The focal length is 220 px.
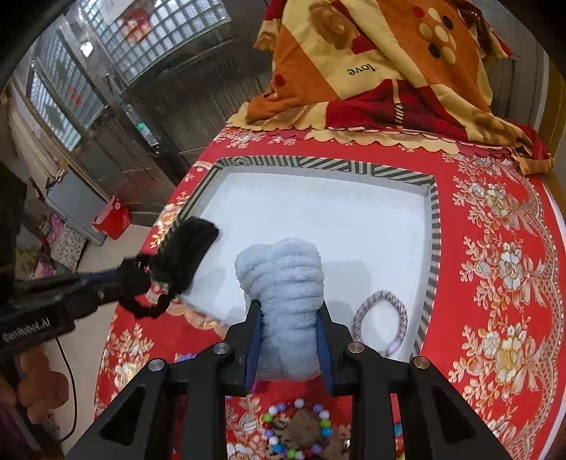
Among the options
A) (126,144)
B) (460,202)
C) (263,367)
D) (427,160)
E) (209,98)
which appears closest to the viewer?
(263,367)

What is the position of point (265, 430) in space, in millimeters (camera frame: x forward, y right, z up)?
(162, -20, -177)

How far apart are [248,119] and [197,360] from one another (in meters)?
0.500

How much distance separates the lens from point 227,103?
2.190ft

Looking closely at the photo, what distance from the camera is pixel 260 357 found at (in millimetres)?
103

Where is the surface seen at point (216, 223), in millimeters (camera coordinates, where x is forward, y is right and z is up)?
(310, -102, 41)

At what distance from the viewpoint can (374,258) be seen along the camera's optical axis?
0.218 metres

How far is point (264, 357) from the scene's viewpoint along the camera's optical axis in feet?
0.335

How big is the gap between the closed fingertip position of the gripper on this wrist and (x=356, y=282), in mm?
109

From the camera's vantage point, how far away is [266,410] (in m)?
0.175

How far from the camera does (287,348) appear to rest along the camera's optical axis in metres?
0.098

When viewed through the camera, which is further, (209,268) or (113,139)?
(113,139)

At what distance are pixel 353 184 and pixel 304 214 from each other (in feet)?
0.261

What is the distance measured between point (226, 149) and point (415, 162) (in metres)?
0.364

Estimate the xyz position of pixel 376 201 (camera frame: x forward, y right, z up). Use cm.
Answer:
(25.0, 11.3, 6.2)

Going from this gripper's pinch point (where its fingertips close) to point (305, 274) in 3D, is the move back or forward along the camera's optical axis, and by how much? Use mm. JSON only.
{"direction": "back", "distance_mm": 23}

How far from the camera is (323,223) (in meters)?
0.256

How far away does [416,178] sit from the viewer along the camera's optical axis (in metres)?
0.218

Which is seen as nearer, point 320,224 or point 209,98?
point 320,224

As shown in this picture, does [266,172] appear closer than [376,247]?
No

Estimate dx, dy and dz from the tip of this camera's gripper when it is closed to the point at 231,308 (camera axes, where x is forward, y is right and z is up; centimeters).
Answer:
(10.9, -6.2, -2.8)

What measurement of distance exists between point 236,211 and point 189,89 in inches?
28.54

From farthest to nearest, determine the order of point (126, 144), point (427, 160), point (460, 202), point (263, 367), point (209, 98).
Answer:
point (126, 144), point (209, 98), point (427, 160), point (460, 202), point (263, 367)

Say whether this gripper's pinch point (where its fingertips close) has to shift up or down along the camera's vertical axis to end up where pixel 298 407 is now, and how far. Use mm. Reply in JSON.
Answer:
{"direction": "down", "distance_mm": 107}

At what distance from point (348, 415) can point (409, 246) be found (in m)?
0.184

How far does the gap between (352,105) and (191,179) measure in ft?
1.108

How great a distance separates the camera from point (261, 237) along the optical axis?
27.2 cm
